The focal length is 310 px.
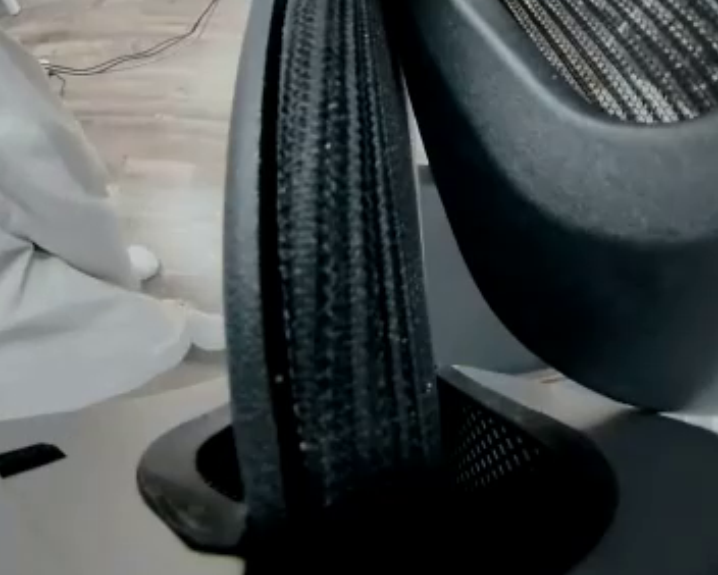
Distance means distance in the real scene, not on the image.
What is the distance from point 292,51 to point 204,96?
1281mm

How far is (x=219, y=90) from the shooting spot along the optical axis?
98.8 cm

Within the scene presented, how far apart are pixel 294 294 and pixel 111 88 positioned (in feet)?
4.937

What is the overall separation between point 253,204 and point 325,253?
1.6 cm

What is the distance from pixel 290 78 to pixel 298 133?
0.042 feet

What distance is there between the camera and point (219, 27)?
3.338 feet

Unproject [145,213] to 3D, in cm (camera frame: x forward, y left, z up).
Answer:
(90.1, 71.4, 21.3)

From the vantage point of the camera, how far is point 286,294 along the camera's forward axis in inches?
2.21

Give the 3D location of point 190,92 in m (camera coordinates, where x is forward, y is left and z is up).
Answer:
(0.962, 0.679, 0.720)

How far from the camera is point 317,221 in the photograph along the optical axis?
0.185 ft

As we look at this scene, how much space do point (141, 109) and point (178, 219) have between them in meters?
0.499

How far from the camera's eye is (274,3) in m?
0.050

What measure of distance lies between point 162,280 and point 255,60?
103.9 cm

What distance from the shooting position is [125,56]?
909mm

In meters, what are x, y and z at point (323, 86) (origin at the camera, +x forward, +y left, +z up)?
(0.054, 0.008, 0.041)

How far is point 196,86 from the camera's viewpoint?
3.177ft

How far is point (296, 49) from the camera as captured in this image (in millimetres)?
52

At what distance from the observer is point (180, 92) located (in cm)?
95.2
